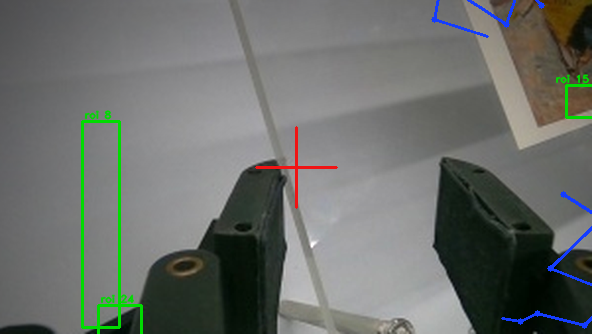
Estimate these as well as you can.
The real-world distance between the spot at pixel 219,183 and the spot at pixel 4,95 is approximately 4 in.
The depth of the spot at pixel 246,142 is 8 in.
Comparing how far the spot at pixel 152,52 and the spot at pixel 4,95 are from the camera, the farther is the spot at pixel 152,52.
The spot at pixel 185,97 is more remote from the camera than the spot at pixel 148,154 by 1 in.
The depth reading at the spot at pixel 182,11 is 11 in.
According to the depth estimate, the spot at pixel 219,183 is 7 in from the camera.
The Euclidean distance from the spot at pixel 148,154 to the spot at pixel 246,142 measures 2 in.
